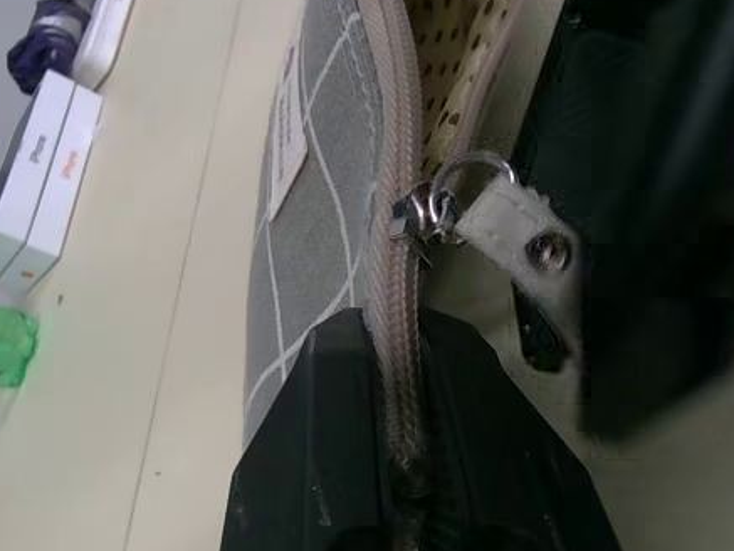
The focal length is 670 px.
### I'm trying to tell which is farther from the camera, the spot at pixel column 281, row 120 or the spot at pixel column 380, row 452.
spot at pixel column 281, row 120

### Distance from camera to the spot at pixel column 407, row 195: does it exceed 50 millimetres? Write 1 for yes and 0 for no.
1

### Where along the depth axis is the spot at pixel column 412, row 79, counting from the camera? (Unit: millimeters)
98

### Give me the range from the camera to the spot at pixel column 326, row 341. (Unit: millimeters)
79

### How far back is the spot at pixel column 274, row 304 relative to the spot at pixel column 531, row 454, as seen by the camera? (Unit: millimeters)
79

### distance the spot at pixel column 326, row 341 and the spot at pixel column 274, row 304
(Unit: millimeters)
70

